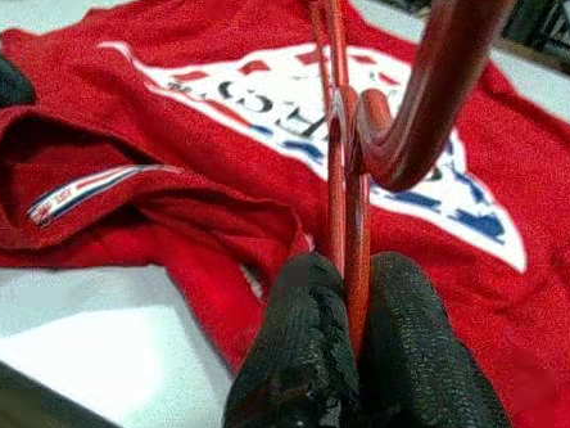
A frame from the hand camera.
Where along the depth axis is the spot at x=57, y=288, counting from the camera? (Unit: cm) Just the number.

20.6

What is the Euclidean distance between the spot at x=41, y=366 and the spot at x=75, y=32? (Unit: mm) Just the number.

226

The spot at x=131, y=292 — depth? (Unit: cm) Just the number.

21.3

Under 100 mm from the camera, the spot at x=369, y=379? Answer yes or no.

yes

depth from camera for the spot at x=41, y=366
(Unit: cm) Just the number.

18.0

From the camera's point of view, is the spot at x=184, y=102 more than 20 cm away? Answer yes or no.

yes

